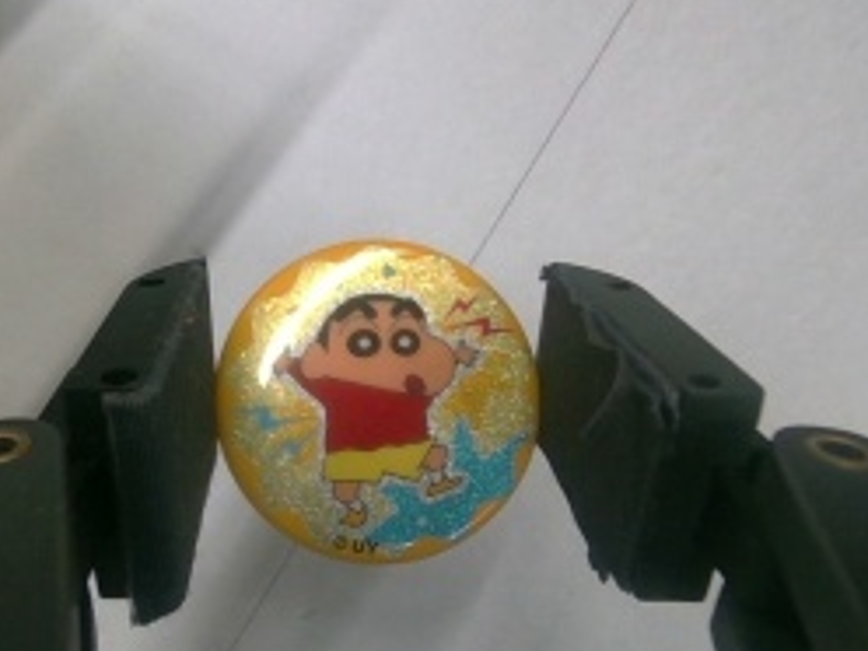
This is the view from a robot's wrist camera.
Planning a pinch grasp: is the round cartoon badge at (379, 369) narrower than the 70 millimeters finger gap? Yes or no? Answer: Yes.
